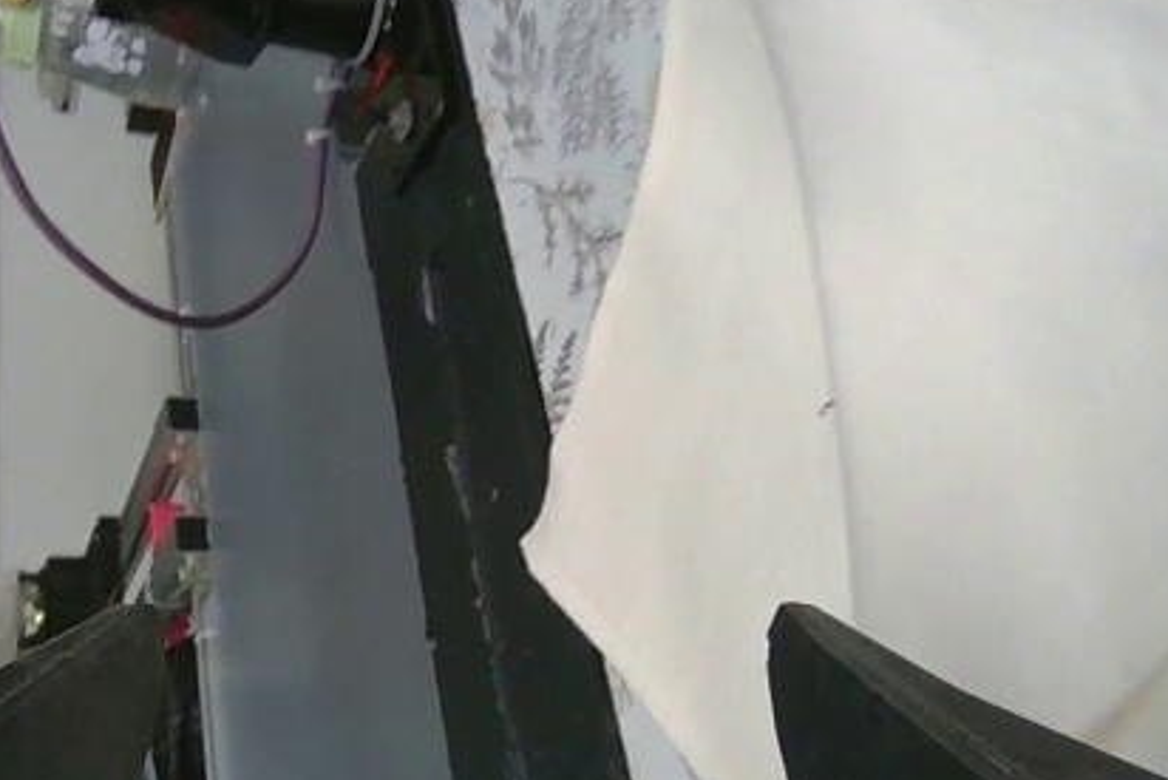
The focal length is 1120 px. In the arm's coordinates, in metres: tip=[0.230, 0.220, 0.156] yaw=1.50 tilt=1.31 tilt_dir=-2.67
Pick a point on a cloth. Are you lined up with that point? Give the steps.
Cloth: pixel (1010, 182)
Where the gripper would land if lowered vertically: (1099, 626)
Gap right in the picture ≈ -0.012 m
Gap up in the picture ≈ 0.091 m
Picture right, in the arm's axes = (cos(yaw), sin(yaw)) = (cos(1.50), sin(1.50)) = (0.071, 0.997)
Picture up, in the arm's axes = (-sin(yaw), cos(yaw)) = (-0.997, 0.071)
Move = gap right × picture right + gap up × picture up = -0.012 × (0.071, 0.997) + 0.091 × (-0.997, 0.071) = (-0.092, -0.006) m
Goal = tip + move = (0.230, 0.220) + (-0.092, -0.006) = (0.138, 0.214) m
Length of the move = √((-0.092)² + (-0.006)²) = 0.092 m
Lined up (within 0.02 m)? 0.092 ≥ 0.02, so no
